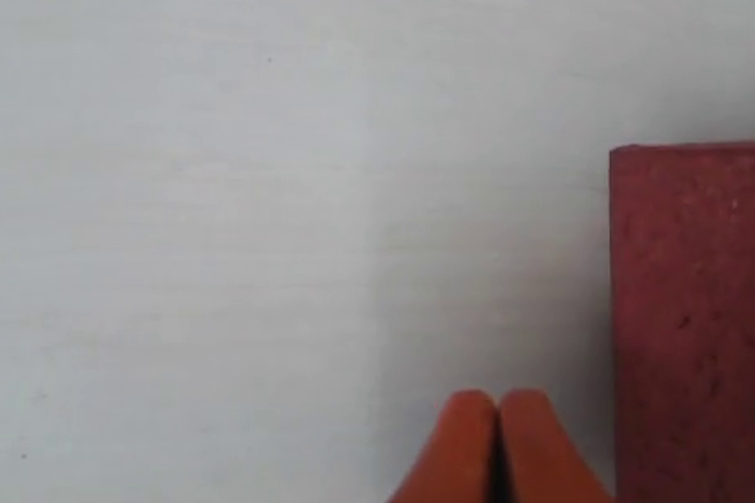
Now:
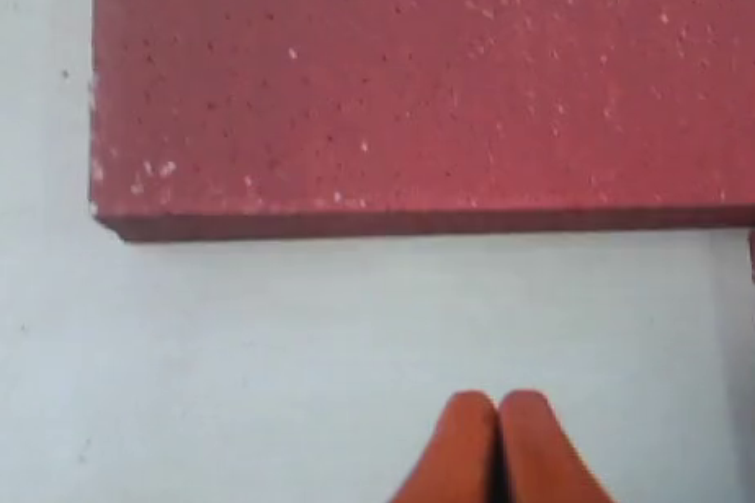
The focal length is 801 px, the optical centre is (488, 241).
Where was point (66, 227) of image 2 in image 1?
out of view
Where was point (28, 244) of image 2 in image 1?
out of view
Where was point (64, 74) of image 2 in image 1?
out of view
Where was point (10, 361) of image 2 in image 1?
out of view
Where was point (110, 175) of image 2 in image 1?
out of view
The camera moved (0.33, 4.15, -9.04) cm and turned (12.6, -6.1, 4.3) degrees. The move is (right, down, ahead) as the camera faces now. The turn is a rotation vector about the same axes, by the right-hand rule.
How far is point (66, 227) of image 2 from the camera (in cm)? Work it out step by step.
In image 1: out of view, so can't triangulate
Estimated depth ~ 25.1 cm
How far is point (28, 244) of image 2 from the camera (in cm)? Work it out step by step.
In image 1: out of view, so can't triangulate
Estimated depth ~ 24.7 cm
